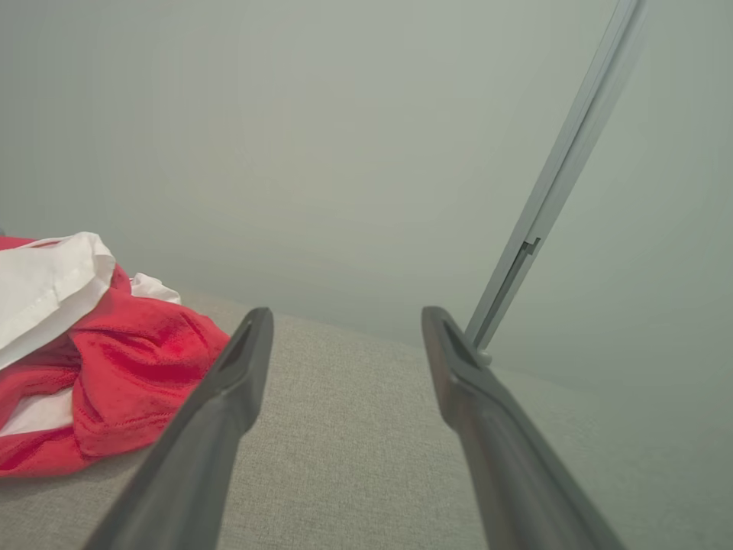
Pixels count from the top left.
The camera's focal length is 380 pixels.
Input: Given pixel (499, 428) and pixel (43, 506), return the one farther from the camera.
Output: pixel (43, 506)
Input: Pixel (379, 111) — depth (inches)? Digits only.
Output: 22.7
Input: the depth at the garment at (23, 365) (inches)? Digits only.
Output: 7.9
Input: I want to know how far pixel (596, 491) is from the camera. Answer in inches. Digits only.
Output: 12.5
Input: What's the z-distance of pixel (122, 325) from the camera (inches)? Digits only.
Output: 9.0
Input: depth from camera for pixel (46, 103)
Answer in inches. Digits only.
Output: 21.8
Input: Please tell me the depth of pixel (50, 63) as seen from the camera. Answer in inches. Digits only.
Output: 20.8
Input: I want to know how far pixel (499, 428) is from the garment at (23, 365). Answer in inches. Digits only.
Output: 10.1
